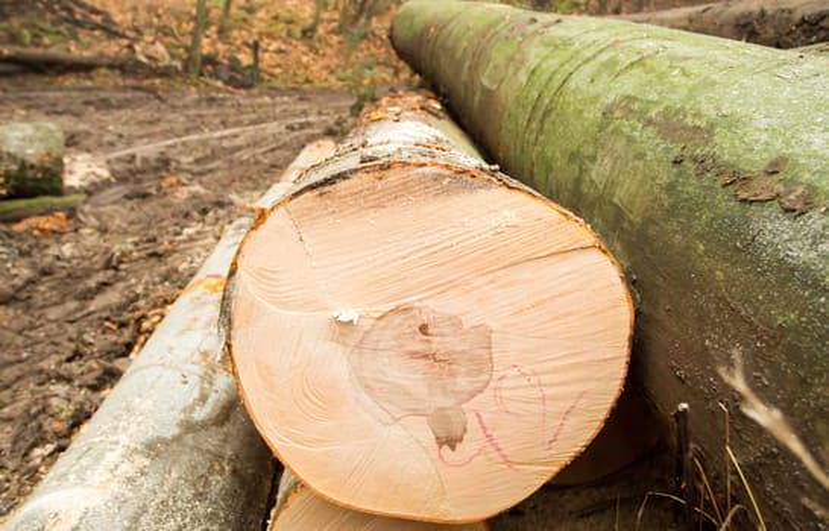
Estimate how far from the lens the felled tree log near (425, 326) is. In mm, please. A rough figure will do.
845
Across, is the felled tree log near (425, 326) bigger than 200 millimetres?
Yes.
